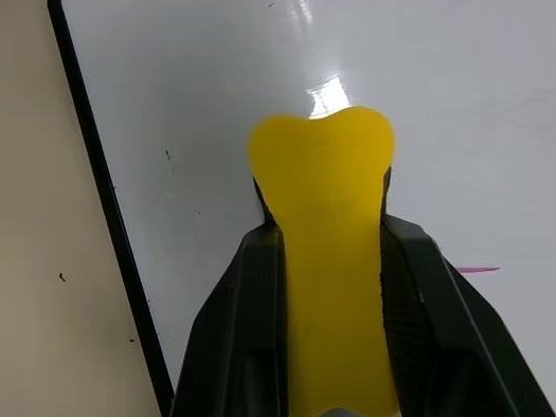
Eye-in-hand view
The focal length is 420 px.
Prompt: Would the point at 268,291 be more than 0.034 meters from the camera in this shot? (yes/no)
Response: Yes.

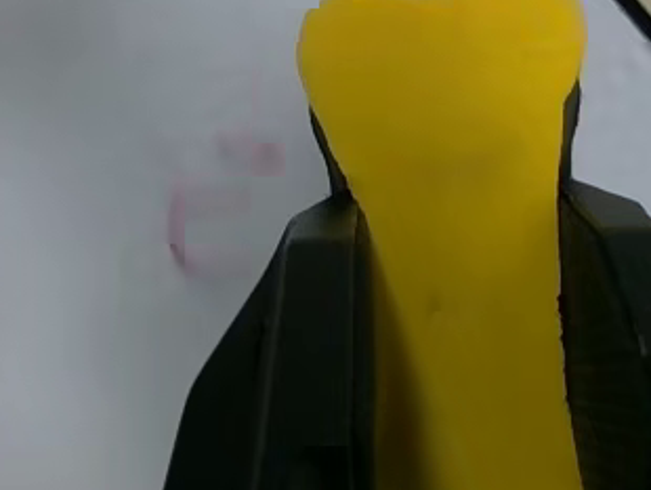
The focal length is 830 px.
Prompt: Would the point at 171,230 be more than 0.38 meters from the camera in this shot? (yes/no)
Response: No.

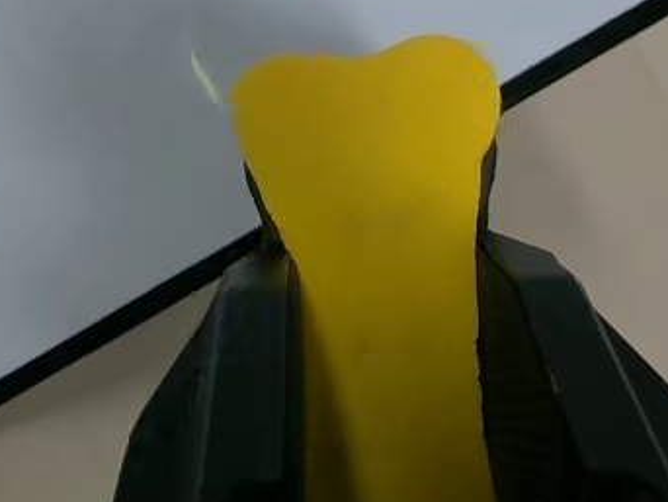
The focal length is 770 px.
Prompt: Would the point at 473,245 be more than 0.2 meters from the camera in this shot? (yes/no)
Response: No.

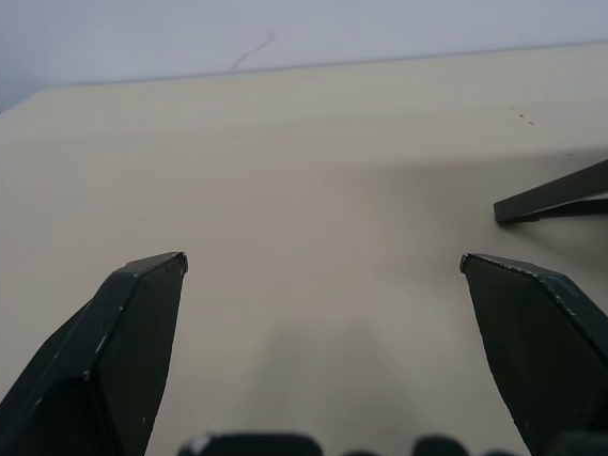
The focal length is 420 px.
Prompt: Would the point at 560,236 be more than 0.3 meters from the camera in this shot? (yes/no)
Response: No.

